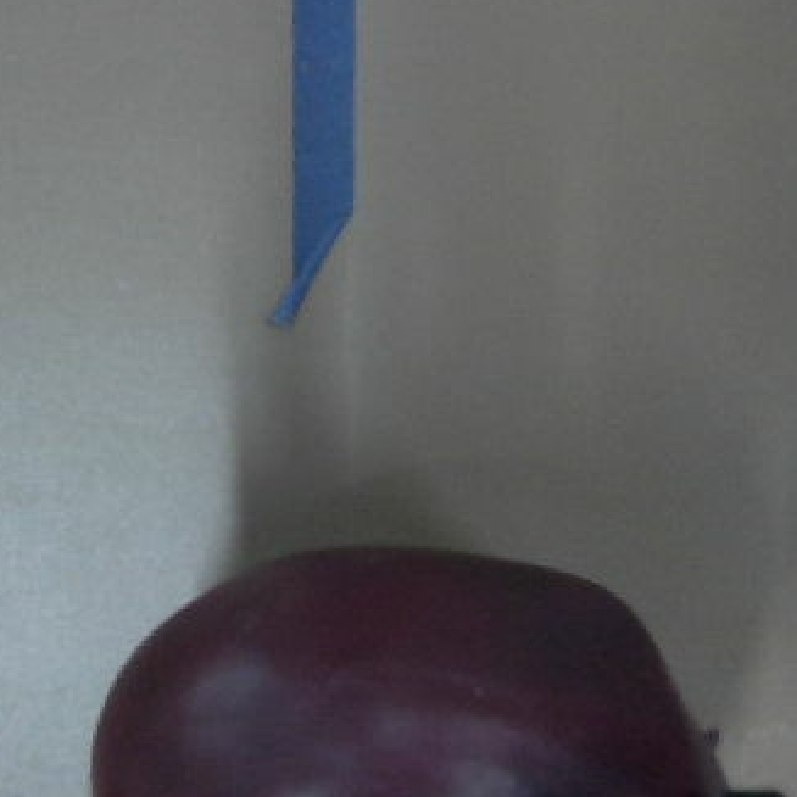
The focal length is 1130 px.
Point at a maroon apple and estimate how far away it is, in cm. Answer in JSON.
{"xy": [398, 773], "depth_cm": 14.0}
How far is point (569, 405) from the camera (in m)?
0.18
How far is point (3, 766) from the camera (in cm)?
20.6
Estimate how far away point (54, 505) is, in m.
0.20
